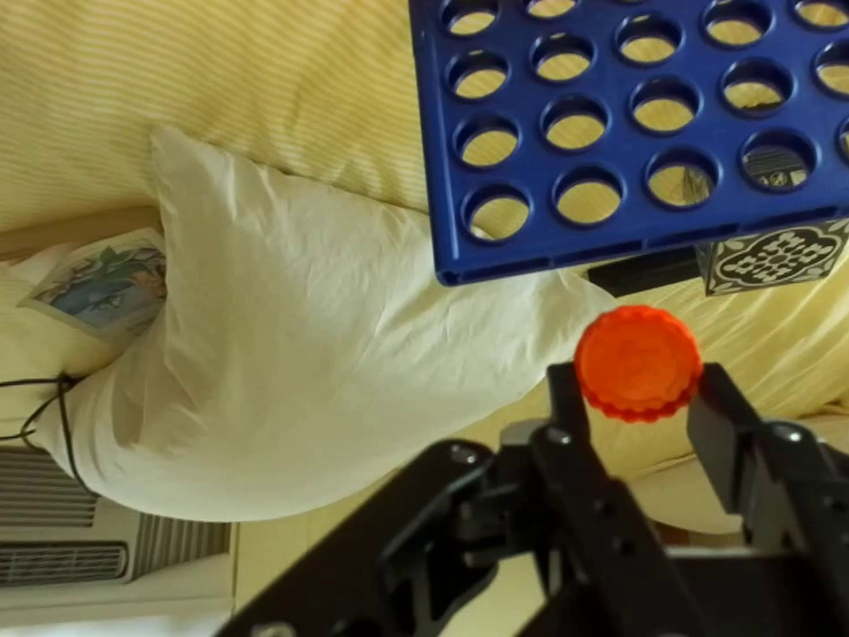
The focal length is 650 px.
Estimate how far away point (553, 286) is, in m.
0.658
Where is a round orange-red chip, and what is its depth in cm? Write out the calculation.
Position in the image: (638, 368)
Opposite edges: (579, 381), (697, 345)
Size in pixels = sqrt((697 - 579)**2 + (381 - 345)**2) = 123 px
Actual size ~ 3.0 cm
Distance from the camera = focal length * actual size / size in pixels = 650 * 3.0 / 123 = 15.9 cm
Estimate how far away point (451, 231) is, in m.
0.244
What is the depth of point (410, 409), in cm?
60.2
